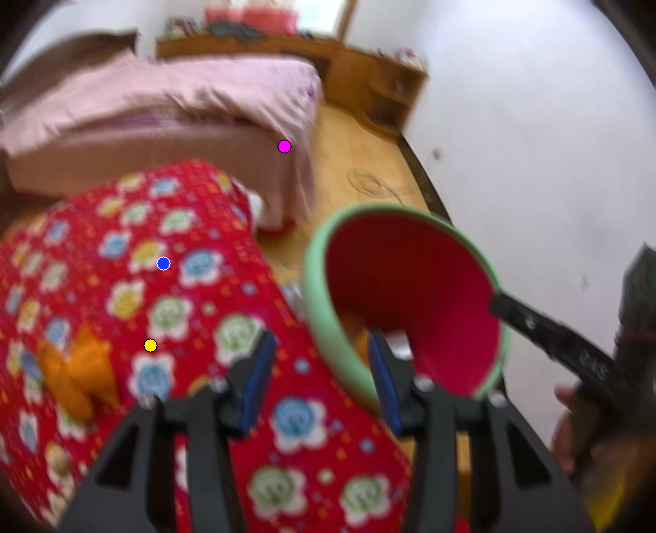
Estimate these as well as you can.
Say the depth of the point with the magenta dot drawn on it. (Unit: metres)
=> approx. 0.67 m
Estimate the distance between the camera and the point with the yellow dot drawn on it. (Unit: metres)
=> approx. 0.15 m
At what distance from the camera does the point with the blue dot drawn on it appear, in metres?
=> approx. 0.19 m
